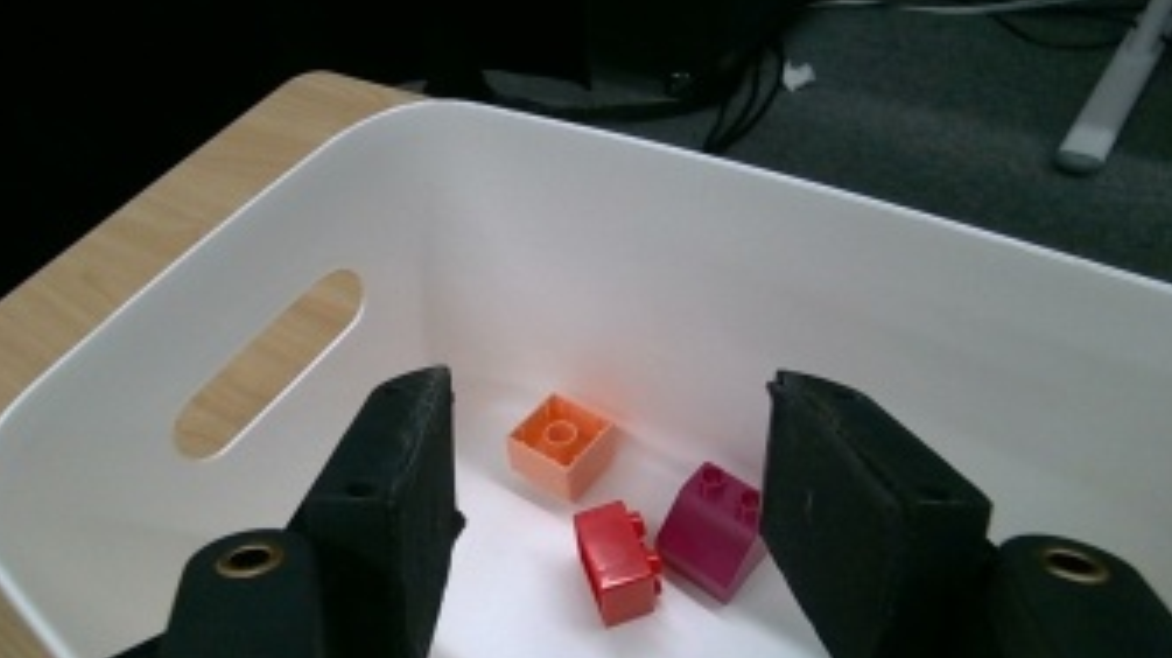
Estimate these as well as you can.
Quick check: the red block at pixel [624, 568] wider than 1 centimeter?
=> yes
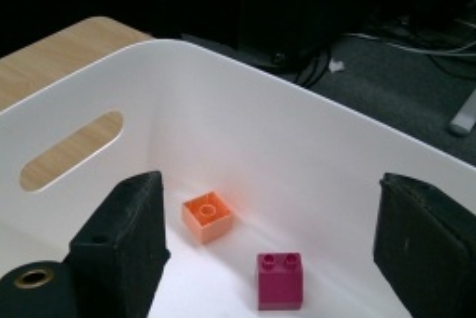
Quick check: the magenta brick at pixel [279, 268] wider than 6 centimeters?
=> no
